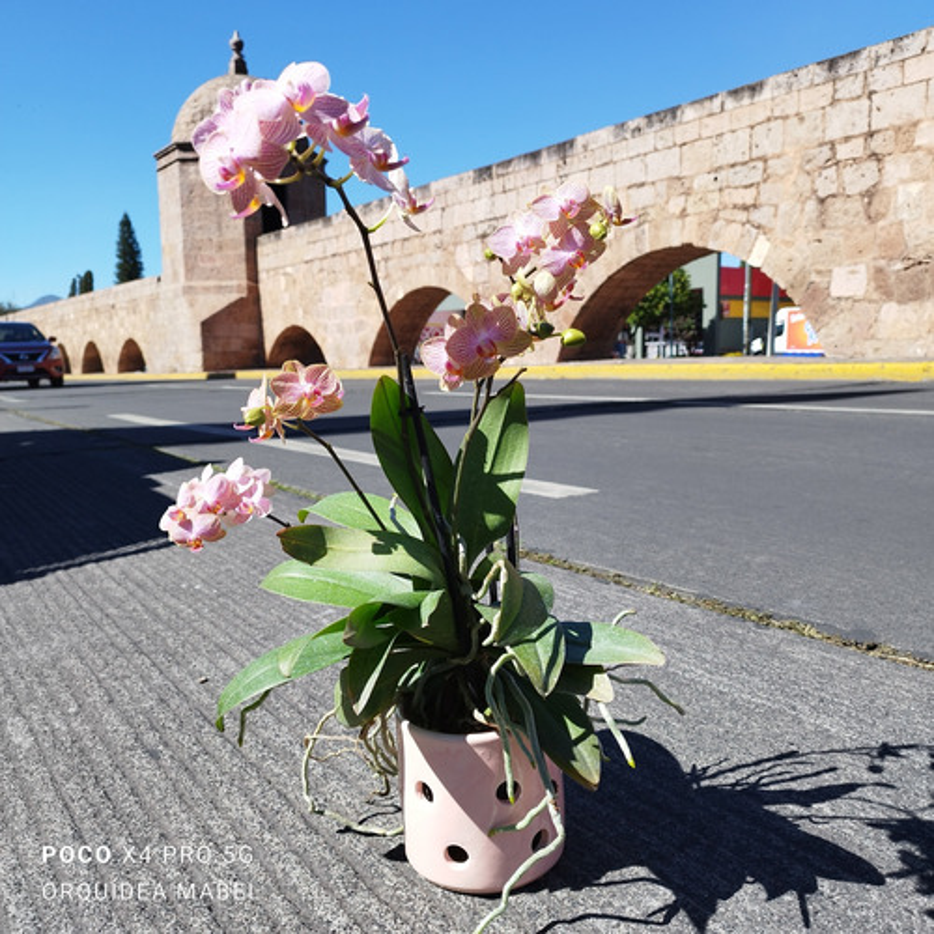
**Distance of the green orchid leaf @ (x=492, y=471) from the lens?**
110.7 centimetres

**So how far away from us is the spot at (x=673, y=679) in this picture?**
134.5 centimetres

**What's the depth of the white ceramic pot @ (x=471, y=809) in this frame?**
107.7 centimetres

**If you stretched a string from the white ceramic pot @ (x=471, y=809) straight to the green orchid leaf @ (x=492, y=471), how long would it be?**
27.3 centimetres

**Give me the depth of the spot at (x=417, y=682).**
110.3 centimetres

